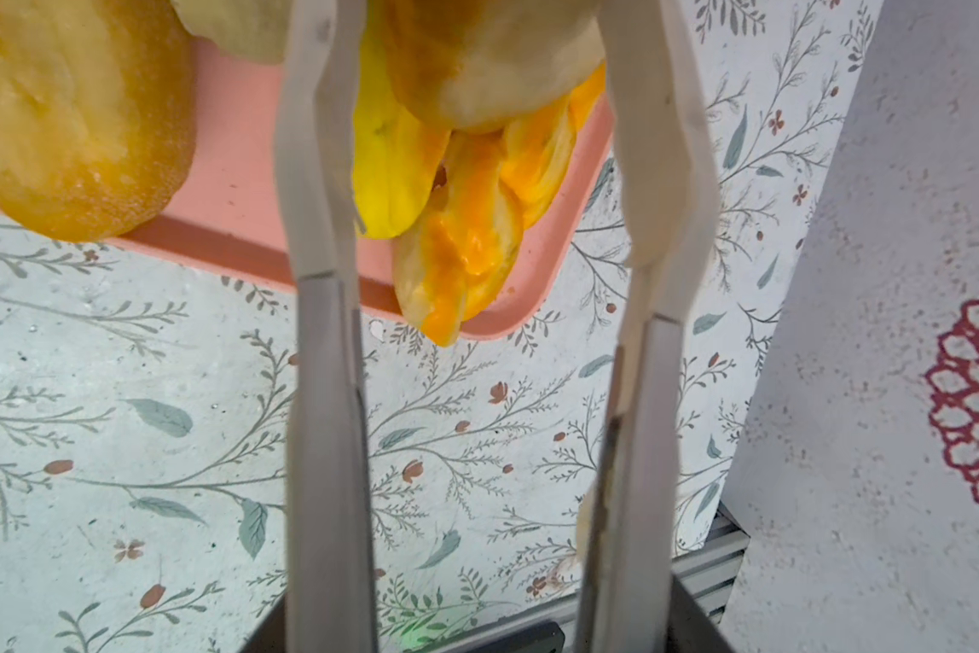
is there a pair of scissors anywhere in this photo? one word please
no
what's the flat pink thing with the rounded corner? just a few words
a pink tray
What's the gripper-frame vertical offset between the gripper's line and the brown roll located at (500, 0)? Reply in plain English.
Looking through the wrist camera, the vertical separation between the gripper's forward line and the brown roll located at (500, 0) is 8.1 centimeters up.
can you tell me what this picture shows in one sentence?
a gripper's two pale jaws reach over a pink tray holding golden-brown, yellow and orange food-like items, on a white surface with a leafy floral print.
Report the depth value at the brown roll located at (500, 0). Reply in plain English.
Along the camera's viewing axis, the brown roll located at (500, 0) is 13.2 centimeters out.
